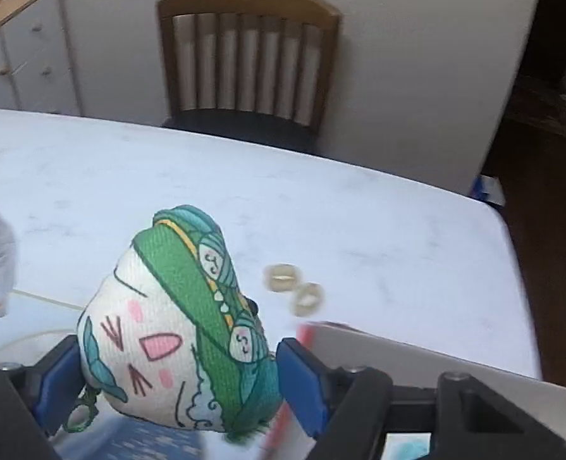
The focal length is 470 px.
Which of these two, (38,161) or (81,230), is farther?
(38,161)

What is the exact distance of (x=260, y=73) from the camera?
46.97 inches

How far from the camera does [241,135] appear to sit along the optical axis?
1198 mm

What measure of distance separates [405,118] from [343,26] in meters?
0.33

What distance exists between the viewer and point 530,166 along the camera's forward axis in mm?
2056

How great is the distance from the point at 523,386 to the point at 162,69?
1.12 meters

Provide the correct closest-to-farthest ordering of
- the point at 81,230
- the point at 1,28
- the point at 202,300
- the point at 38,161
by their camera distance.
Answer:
the point at 202,300
the point at 81,230
the point at 38,161
the point at 1,28

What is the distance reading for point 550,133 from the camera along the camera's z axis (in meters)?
2.32

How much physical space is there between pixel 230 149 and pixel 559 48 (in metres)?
2.82

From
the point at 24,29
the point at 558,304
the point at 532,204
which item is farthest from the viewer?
the point at 532,204

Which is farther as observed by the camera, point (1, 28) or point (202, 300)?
point (1, 28)

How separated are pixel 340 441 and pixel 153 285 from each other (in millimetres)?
75

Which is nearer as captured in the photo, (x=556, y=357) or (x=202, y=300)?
(x=202, y=300)

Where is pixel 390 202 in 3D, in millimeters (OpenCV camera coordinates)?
(134, -34, 573)

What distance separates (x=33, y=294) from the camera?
42.1 centimetres

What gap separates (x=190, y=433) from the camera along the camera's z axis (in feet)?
1.15

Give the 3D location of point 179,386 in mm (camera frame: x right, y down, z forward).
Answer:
(-28, 43, 123)

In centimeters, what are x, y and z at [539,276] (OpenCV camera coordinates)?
(96.4, 16.2, 156.2)

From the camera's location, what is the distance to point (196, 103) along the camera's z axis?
4.102ft

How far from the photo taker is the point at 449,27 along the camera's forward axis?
110.3cm

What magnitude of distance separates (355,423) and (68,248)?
46.0 cm

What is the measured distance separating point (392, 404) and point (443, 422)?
1.7cm

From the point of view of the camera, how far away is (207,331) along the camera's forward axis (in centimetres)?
12.6
